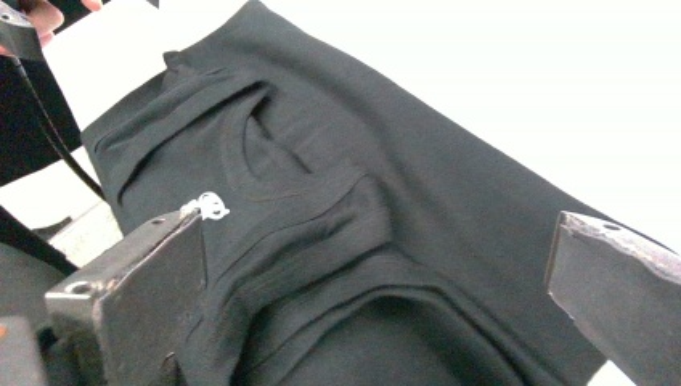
does the spot at pixel (387, 240) sit closer to the lens than the spot at pixel (391, 143) does
(A) No (B) Yes
Answer: (B) Yes
From this vantage point, how far off is the spot at pixel (391, 86)?
(A) 4.6in (B) 9.2in (C) 18.3in (D) 36.5in
Answer: (B) 9.2in
Work out how far the spot at pixel (285, 197) is from the camera's viewpoint.
(A) 7.5in (B) 16.4in (C) 3.5in
Answer: (A) 7.5in
